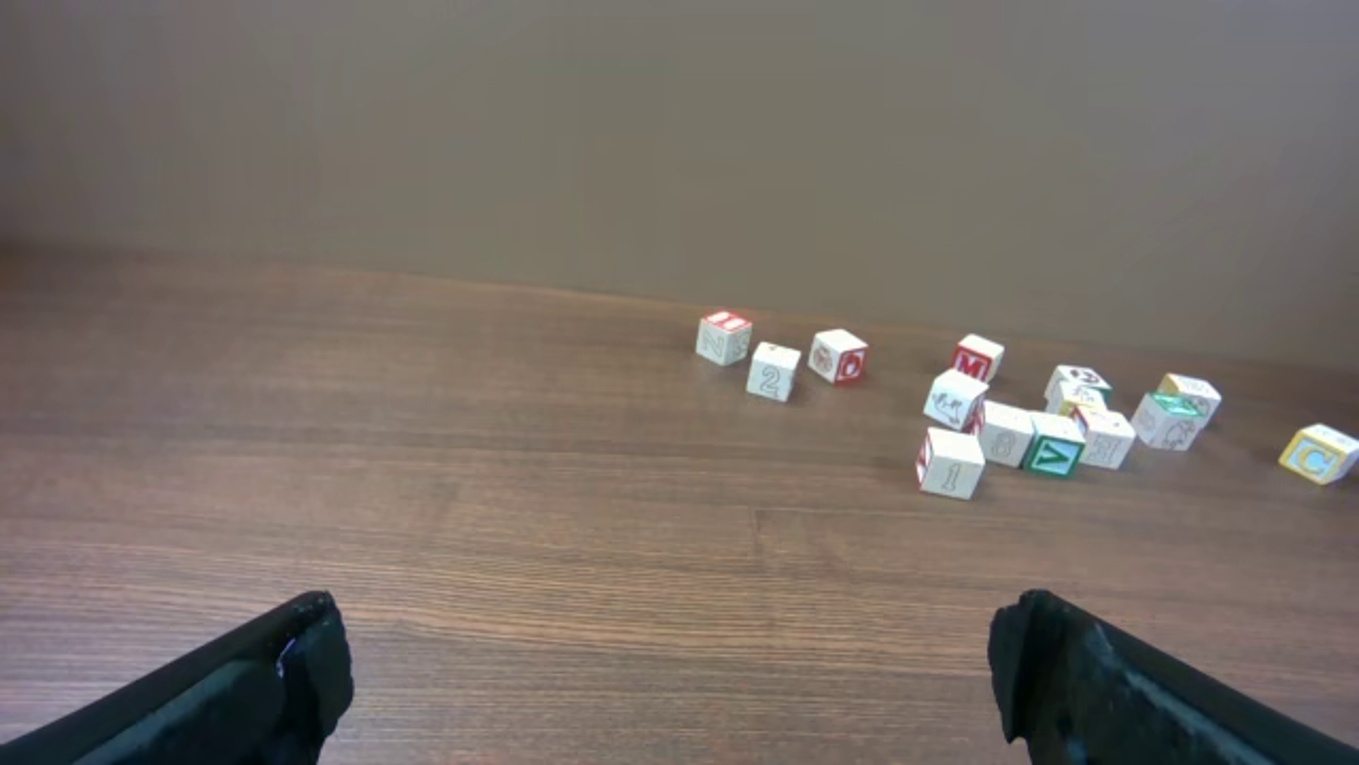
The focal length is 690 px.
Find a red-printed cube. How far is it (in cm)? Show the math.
Position in the image: (723, 336)
Edges: (716, 364), (729, 312)
Span in the image = sqrt((729 - 716)^2 + (364 - 312)^2) = 54 px
True span ≈ 4.1 cm
Depth = focal length * true span / span in the image = 690 * 4.1 / 54 = 52.4 cm
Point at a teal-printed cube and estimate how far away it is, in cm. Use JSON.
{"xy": [1056, 449], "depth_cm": 44.4}
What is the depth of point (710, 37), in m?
0.523
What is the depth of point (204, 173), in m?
0.568
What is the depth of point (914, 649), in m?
0.314
